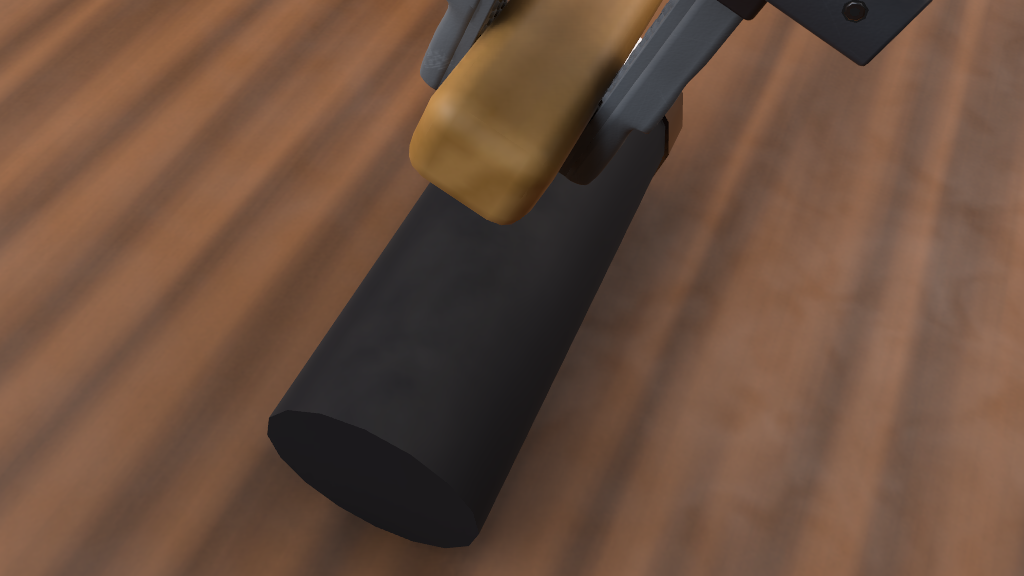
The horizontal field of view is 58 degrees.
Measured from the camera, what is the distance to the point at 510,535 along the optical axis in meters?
0.309

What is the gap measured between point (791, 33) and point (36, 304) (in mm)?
370

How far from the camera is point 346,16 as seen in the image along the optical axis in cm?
45.3

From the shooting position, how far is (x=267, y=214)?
1.243 ft

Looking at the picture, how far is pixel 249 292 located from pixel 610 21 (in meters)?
0.183

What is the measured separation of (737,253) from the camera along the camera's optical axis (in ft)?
1.270

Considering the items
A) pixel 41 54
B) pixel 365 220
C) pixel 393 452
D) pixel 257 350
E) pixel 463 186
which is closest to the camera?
pixel 463 186

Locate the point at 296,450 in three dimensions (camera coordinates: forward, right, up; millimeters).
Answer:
(284, -66, -50)

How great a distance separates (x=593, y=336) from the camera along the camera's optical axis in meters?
0.358

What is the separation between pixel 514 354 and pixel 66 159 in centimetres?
22.9

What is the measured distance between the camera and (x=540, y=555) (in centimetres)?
30.6

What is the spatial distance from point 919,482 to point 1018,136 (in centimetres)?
20.3

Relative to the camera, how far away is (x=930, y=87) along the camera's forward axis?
0.457 meters

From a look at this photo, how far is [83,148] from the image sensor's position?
391mm

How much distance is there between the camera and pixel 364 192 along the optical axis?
390 mm

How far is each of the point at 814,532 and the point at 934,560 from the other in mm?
41

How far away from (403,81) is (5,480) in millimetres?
233

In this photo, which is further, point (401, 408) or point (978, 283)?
point (978, 283)

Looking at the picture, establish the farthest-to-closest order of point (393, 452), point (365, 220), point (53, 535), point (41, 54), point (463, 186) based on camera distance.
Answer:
point (41, 54) > point (365, 220) > point (53, 535) > point (393, 452) > point (463, 186)

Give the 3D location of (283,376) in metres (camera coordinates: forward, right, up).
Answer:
(0.337, -0.083, -0.032)

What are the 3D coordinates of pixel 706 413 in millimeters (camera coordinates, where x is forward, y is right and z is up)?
(342, 72, -46)

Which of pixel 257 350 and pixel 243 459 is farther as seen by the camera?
pixel 257 350
